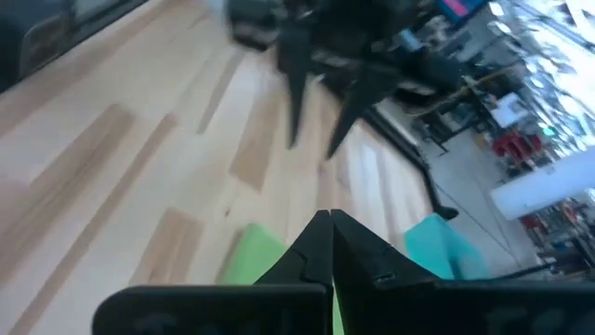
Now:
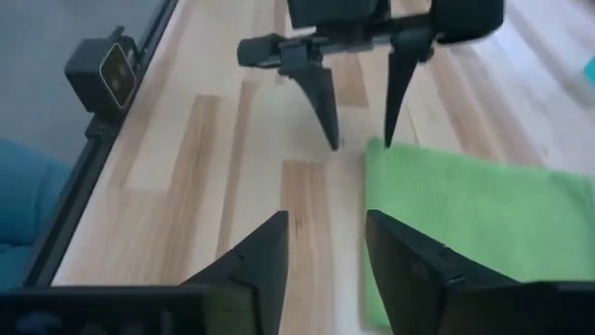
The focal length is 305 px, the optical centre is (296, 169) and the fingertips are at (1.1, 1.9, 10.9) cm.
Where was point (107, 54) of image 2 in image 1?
[49, 19]
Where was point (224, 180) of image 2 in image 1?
[101, 199]
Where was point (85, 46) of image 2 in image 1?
out of view
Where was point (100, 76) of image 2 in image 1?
[24, 32]
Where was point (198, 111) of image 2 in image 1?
[109, 119]
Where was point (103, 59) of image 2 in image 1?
[42, 21]
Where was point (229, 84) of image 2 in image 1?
[152, 109]
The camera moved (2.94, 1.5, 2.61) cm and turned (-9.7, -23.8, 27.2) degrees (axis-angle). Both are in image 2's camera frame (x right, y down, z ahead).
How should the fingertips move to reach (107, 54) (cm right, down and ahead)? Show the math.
Same point in image 1: (49, 19)
Lens distortion: small
Without the rotation = (49, 19) rotated by (9.7, 23.8, -27.2) degrees = (160, 80)
Shift in x = 160 - 107 = 53 px
Pixels from centre = 160 - 296 = -136 px
Depth = (focal length * move right - pixels from centre * move ahead) / shift = (305 * 2.94 - (-136) * 2.61) / 53 = (896.7 - (-354.96)) / 53 = 1251.66 / 53 = 23.6 cm
Right of the camera: about -14.9 cm
Down from the camera: about -9.0 cm
From the fingertips = (right, down, depth) - fingertips = (-14.9, -9.0, 23.6) - (1.1, 1.9, 10.9) = (-16.0, -10.9, 12.7) cm
Between the fingers? no
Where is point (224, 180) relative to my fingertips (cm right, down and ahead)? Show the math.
Same point in image 1: (101, 199)
Lens distortion: small
Without the rotation = (101, 199) rotated by (9.7, 23.8, -27.2) degrees = (264, 193)
Shift in x = 264 - 224 = 40 px
Pixels from centre = 264 - 296 = -32 px
Depth = (focal length * move right - pixels from centre * move ahead) / shift = (305 * 2.94 - (-32) * 2.61) / 40 = (896.7 - (-83.52)) / 40 = 980.22 / 40 = 24.5 cm
Right of the camera = (x - centre x) * depth / focal length = (224 - 296) * 24.5 / 305 = -5.8 cm
Down from the camera = (y - centre y) * depth / focal length = (180 - 169) * 24.5 / 305 = 0.9 cm
From the fingertips = (right, down, depth) - fingertips = (-5.8, 0.9, 24.5) - (1.1, 1.9, 10.9) = (-6.9, -1.0, 13.6) cm
Between the fingers? no
